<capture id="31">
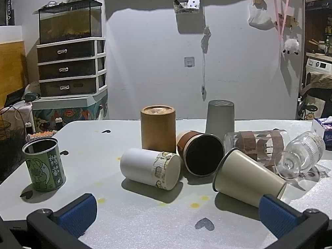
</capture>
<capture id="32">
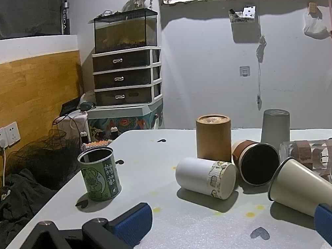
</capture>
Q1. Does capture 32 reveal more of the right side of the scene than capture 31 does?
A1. no

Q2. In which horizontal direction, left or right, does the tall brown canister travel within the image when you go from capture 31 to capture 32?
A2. right

